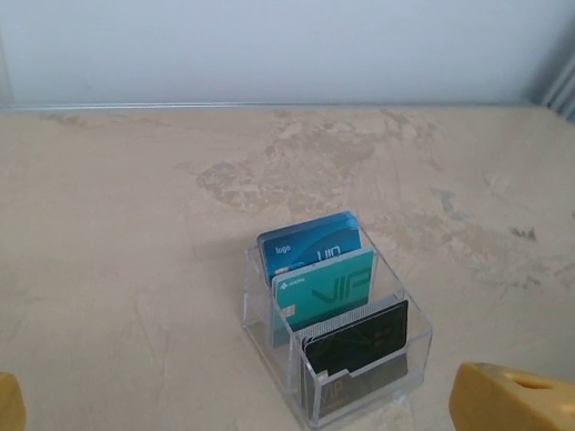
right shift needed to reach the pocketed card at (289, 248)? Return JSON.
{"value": true}

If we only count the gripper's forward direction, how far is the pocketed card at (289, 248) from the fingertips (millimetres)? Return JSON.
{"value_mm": 202}

